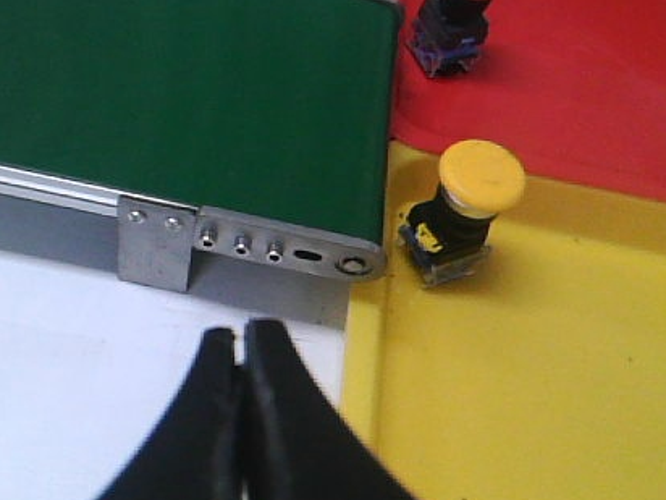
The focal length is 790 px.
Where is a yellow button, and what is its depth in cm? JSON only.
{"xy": [479, 172], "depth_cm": 34.6}
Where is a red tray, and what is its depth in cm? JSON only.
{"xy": [616, 75], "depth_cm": 50.1}
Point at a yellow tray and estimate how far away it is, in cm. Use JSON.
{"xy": [561, 398], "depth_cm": 36.8}
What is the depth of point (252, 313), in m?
0.379
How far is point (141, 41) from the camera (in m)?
0.380
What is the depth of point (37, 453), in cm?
32.9
